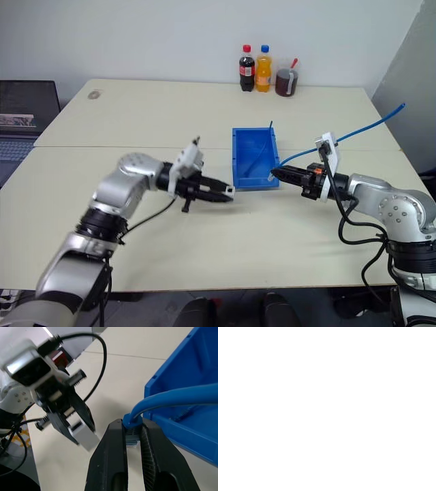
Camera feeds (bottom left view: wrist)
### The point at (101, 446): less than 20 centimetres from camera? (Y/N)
Y

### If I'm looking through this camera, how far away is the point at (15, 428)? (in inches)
12.8 inches

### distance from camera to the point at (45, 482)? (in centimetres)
33.0 centimetres

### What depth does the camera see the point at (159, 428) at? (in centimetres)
7.8 centimetres

